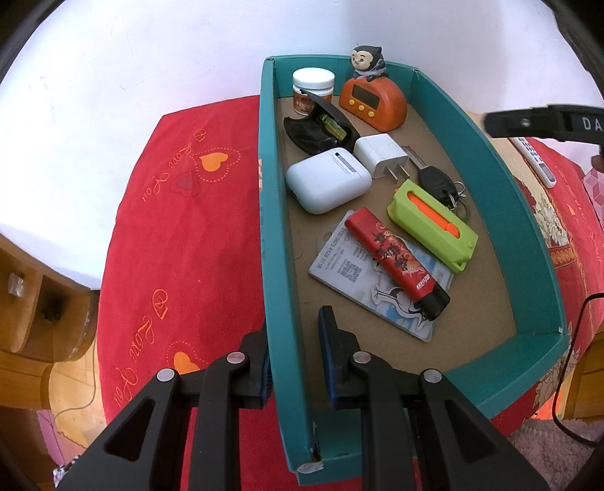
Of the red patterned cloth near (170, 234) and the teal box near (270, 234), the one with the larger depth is the red patterned cloth.
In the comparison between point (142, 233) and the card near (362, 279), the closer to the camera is the card near (362, 279).
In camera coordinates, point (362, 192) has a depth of 15.6 centimetres.
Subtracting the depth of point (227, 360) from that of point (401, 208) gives 7.0 centimetres.
